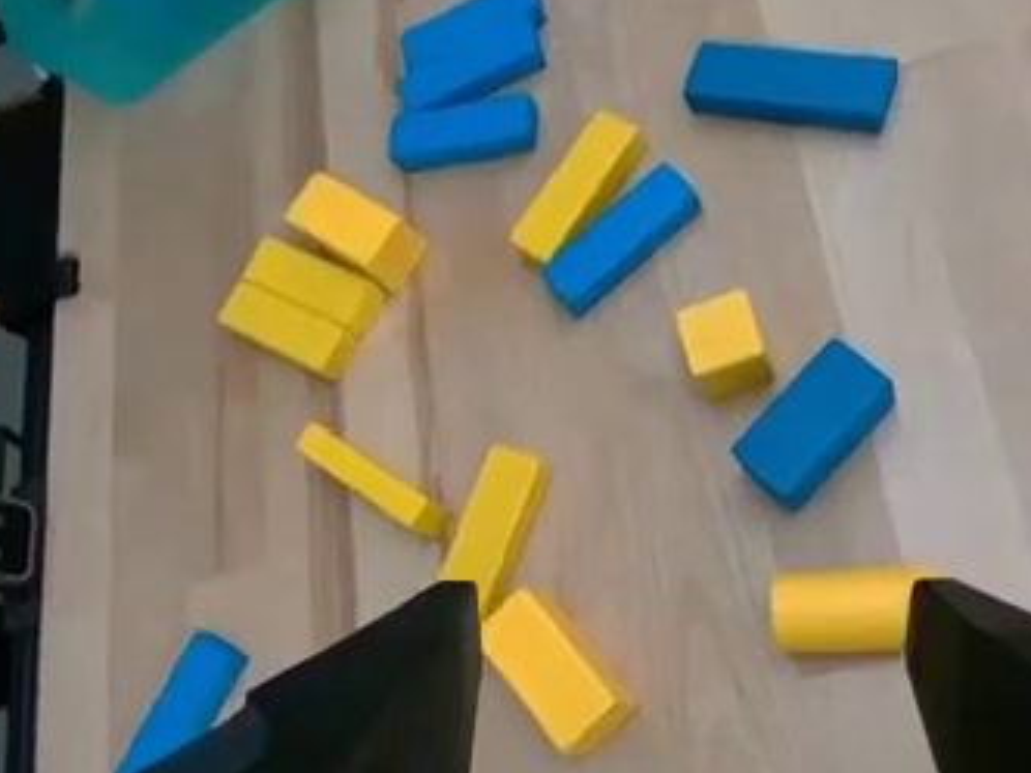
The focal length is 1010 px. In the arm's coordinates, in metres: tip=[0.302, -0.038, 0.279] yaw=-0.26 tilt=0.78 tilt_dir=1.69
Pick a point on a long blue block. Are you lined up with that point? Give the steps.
Long blue block: at (653, 209)
Where the gripper would land, going straight down: (905, 758)
Error right in the image ≈ -0.082 m
Error up in the image ≈ 0.232 m
Image right, in the arm's axes = (cos(yaw), sin(yaw)) = (cos(-0.26), sin(-0.26)) = (0.966, -0.257)
Image up, in the arm's axes = (-sin(yaw), cos(yaw)) = (0.257, 0.966)
Move = error right * image right + error up * image up = -0.082 * (0.966, -0.257) + 0.232 * (0.257, 0.966) = (-0.020, 0.245) m
New position = tip + move = (0.302, -0.038) + (-0.020, 0.245) = (0.282, 0.207) m
Length of the move = sqrt((-0.020)^2 + 0.245^2) = 0.246 m
Lined up (within 0.02 m)? 0.246 >= 0.02, so no
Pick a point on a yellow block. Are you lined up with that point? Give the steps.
Yellow block: at (607, 153)
Where the gripper would land, going straight down: (905, 758)
Error right in the image ≈ -0.103 m
Error up in the image ≈ 0.264 m
Image right, in the arm's axes = (cos(yaw), sin(yaw)) = (cos(-0.26), sin(-0.26)) = (0.966, -0.257)
Image up, in the arm's axes = (-sin(yaw), cos(yaw)) = (0.257, 0.966)
Move = error right * image right + error up * image up = -0.103 * (0.966, -0.257) + 0.264 * (0.257, 0.966) = (-0.032, 0.281) m
New position = tip + move = (0.302, -0.038) + (-0.032, 0.281) = (0.270, 0.243) m
Length of the move = sqrt((-0.032)^2 + 0.281^2) = 0.283 m
Lined up (within 0.02 m)? 0.283 >= 0.02, so no
